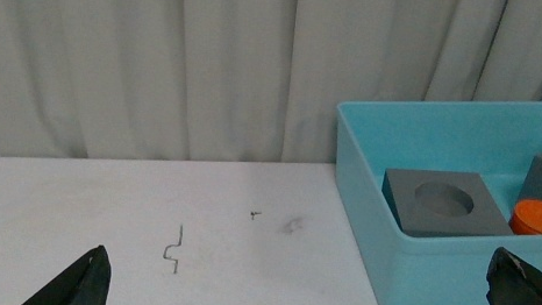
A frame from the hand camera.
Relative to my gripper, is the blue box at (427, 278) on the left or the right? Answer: Right
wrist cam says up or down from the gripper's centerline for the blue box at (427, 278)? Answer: Down
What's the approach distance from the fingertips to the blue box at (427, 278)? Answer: 183 millimetres
